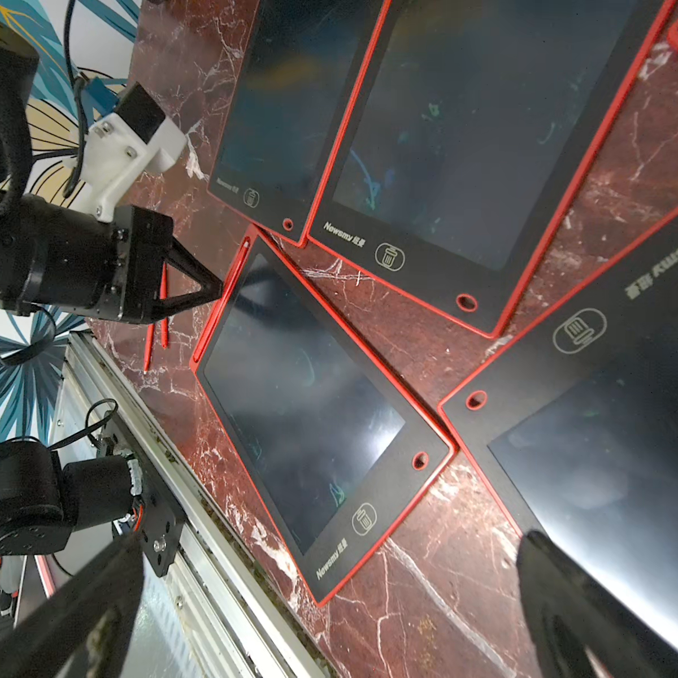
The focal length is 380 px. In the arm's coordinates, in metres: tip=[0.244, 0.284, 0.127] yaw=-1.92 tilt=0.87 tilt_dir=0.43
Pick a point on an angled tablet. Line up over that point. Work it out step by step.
Angled tablet: pixel (342, 448)
Spot straight below the gripper: (483, 471)
Error right in the picture: about -0.086 m
Error up in the picture: about 0.000 m
Picture right, in the arm's axes = (cos(yaw), sin(yaw)) = (cos(-1.92), sin(-1.92)) = (-0.342, -0.940)
Picture up, in the arm's axes = (-sin(yaw), cos(yaw)) = (0.940, -0.342)
Move = error right * picture right + error up * picture up = -0.086 * (-0.342, -0.940) + 0.000 * (0.940, -0.342) = (0.029, 0.081) m
Goal = tip + move = (0.244, 0.284) + (0.029, 0.081) = (0.273, 0.365) m
Distance to move = sqrt(0.029^2 + 0.081^2) = 0.086 m
Lined up to begin with (within 0.02 m)? 0.086 >= 0.02, so no
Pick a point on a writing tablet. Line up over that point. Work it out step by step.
Writing tablet: pixel (489, 102)
Spot straight below the gripper: (483, 471)
Error right in the picture: about 0.012 m
Error up in the picture: about 0.167 m
Picture right, in the arm's axes = (cos(yaw), sin(yaw)) = (cos(-1.92), sin(-1.92)) = (-0.342, -0.940)
Picture up, in the arm's axes = (-sin(yaw), cos(yaw)) = (0.940, -0.342)
Move = error right * picture right + error up * picture up = 0.012 * (-0.342, -0.940) + 0.167 * (0.940, -0.342) = (0.153, -0.068) m
Goal = tip + move = (0.244, 0.284) + (0.153, -0.068) = (0.397, 0.216) m
Distance to move = sqrt(0.153^2 + (-0.068)^2) = 0.167 m
Lined up to begin with (within 0.02 m)? 0.167 >= 0.02, so no
